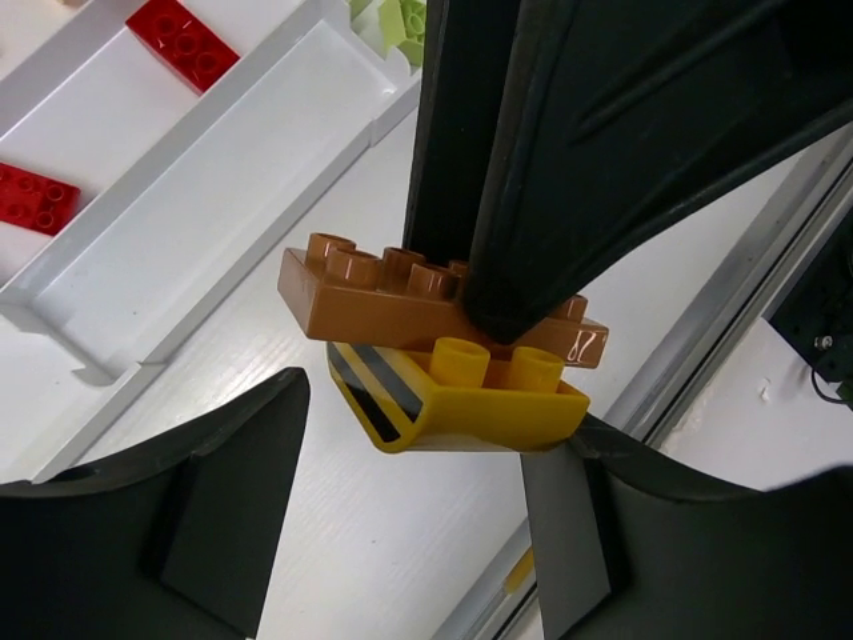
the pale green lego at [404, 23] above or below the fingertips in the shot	Above
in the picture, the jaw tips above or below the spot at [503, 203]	Below
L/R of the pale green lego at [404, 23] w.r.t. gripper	Left
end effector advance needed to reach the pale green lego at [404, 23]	27 centimetres
